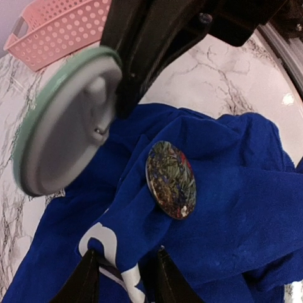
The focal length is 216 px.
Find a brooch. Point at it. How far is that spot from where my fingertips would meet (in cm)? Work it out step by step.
Where the fingertips would meet: pixel (126, 259), depth ≈ 9.3 cm
Brooch: pixel (170, 180), depth ≈ 10.9 cm
Ahead = object depth − fingertip depth = 10.9 − 9.3 = 1.6 cm
Right of the fingertips ≈ 2.3 cm
Down from the fingertips ≈ -3.6 cm
Distance = √(ahead² + right² + down²) = √(1.6² + 2.3² + (-3.6)²) = 4.6 cm
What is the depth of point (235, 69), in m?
0.232
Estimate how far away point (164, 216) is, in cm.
10.1
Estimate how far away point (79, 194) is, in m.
0.222
